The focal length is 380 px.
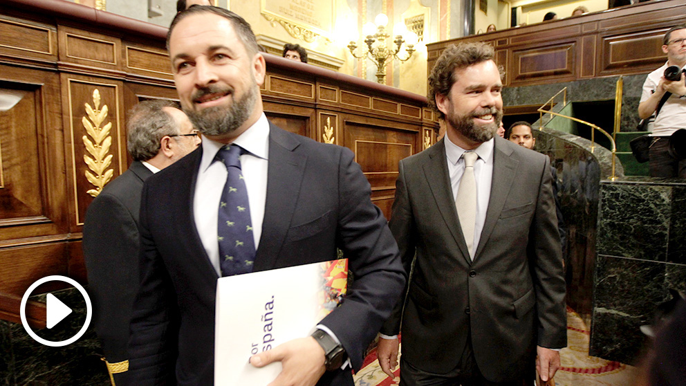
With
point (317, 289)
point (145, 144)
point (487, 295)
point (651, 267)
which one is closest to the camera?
point (317, 289)

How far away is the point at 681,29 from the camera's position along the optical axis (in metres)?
2.82

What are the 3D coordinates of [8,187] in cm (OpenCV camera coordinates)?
(-137, -2, 154)

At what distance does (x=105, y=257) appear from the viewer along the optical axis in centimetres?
135

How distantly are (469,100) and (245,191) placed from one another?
988 millimetres

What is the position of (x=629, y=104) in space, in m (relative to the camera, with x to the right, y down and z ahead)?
(5.29, -1.64, 6.95)

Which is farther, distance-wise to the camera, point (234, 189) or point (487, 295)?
point (487, 295)

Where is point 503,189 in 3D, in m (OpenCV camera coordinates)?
(0.60, -0.01, 1.41)

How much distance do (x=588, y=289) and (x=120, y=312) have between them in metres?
3.48

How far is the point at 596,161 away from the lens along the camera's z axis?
10.6ft

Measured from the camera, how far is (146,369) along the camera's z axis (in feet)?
3.23

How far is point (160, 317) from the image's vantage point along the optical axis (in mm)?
1032

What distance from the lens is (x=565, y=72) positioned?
7.61 m

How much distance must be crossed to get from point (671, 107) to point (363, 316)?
3.30m

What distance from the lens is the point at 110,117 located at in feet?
5.96

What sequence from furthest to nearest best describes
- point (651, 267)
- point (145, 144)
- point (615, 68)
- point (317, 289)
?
point (615, 68) → point (651, 267) → point (145, 144) → point (317, 289)

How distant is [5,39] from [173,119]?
70 centimetres

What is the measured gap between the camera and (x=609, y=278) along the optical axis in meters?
2.62

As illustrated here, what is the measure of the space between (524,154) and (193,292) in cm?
130

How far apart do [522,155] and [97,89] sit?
75.9 inches

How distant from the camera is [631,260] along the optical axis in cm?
254

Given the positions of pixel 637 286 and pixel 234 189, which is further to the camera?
pixel 637 286

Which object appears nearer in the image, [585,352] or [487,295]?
[487,295]
